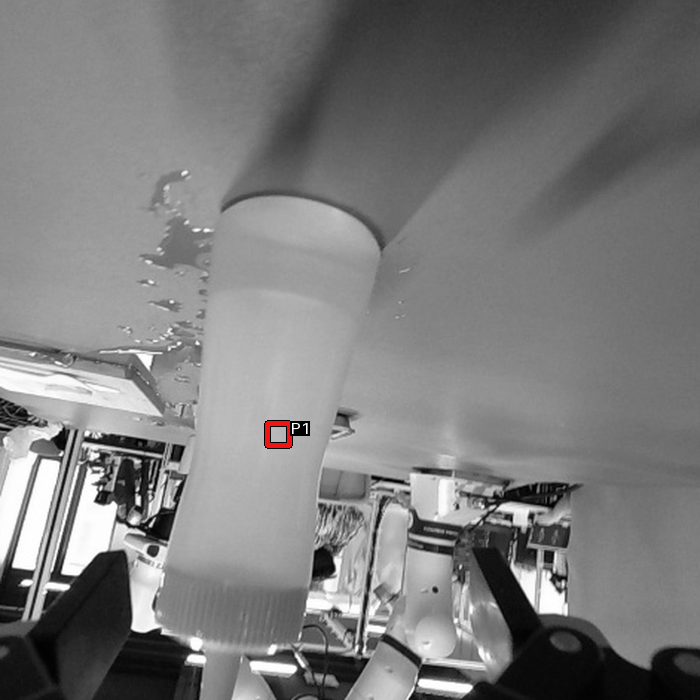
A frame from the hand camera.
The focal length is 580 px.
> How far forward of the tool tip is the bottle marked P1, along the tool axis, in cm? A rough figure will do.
4
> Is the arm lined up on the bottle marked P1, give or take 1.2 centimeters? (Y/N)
N
